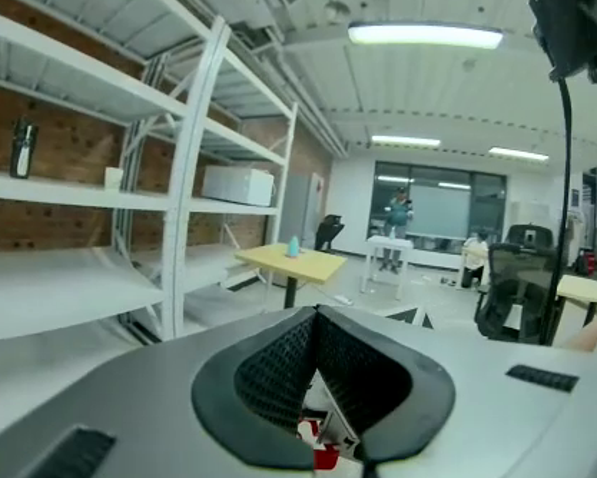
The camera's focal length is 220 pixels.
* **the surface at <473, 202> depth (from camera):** 456 cm.
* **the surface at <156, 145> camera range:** 137 cm.
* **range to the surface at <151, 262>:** 130 cm.
